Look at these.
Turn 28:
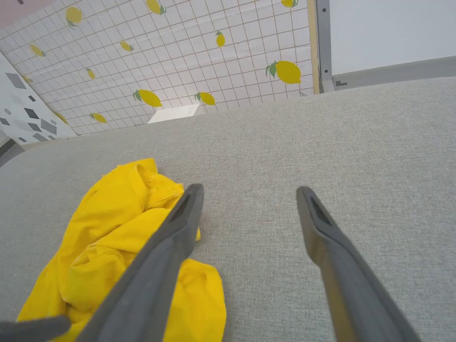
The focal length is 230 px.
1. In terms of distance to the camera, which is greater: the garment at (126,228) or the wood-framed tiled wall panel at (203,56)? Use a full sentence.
In this photo, of the garment at (126,228) and the wood-framed tiled wall panel at (203,56), the more distant one is the wood-framed tiled wall panel.
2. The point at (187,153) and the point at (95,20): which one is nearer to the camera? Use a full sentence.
Comparing how far the point at (187,153) and the point at (95,20) are from the camera, the nearer is the point at (187,153).
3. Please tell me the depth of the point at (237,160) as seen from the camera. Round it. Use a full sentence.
The camera sees the point at (237,160) at a depth of 31 centimetres.
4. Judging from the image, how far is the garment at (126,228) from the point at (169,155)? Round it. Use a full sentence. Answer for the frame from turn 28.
The distance from the garment at (126,228) to the point at (169,155) is 17 centimetres.
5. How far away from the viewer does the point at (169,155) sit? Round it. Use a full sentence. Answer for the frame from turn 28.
The distance from the camera to the point at (169,155) is 36 centimetres.
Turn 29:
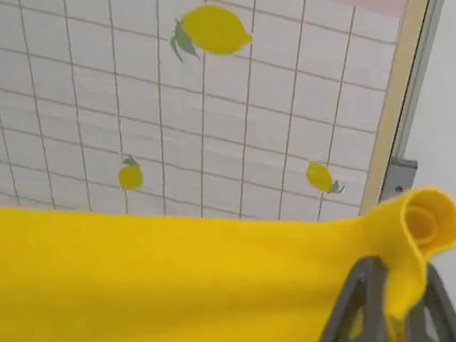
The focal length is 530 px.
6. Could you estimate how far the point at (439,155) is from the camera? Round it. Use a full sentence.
The distance between the lens and the point at (439,155) is 73 centimetres.
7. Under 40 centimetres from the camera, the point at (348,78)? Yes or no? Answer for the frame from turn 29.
no
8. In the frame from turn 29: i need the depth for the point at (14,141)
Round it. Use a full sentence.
The distance from the camera to the point at (14,141) comes out to 73 centimetres.
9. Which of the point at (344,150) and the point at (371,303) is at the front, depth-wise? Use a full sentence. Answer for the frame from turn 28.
The nearer to the camera, of the point at (344,150) and the point at (371,303), is the point at (371,303).
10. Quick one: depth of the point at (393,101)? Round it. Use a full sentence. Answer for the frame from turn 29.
In camera coordinates, the point at (393,101) has a depth of 55 centimetres.
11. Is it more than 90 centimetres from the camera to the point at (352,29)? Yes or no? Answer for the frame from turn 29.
no
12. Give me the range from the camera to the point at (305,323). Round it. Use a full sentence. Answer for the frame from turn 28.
Measured from the camera, the point at (305,323) is 17 centimetres away.
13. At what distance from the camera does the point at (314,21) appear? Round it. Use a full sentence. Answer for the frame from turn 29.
The camera depth at the point at (314,21) is 55 centimetres.
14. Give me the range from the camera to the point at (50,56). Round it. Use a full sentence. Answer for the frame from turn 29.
By my estimate, the point at (50,56) is 66 centimetres from the camera.
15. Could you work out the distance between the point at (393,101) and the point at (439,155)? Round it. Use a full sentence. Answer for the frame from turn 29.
The straight-line distance between the point at (393,101) and the point at (439,155) is 23 centimetres.
